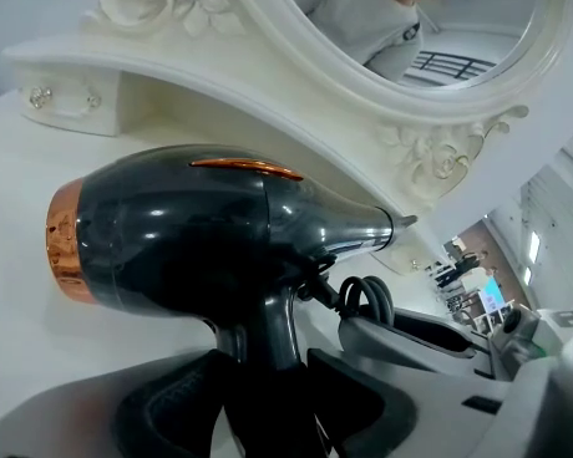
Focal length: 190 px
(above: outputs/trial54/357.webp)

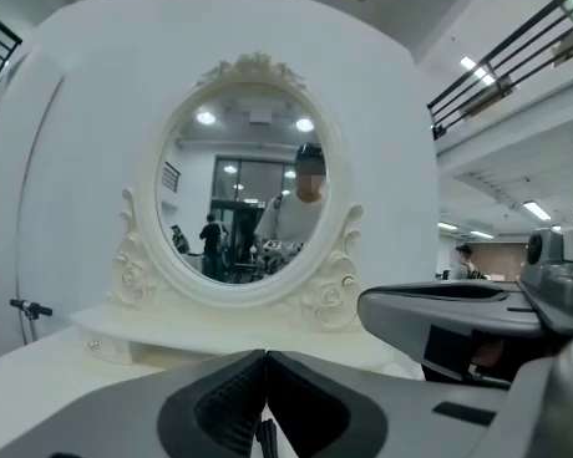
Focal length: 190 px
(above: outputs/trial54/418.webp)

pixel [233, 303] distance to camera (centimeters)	39
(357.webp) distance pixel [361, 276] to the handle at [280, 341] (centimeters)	21
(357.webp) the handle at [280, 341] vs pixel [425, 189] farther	pixel [425, 189]
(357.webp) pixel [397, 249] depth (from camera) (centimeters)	28
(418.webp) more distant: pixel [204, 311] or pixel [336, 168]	pixel [336, 168]
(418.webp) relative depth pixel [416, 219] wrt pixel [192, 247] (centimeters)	8
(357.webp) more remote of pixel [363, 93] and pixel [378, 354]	pixel [363, 93]
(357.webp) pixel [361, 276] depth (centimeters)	26
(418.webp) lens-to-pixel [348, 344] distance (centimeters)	37
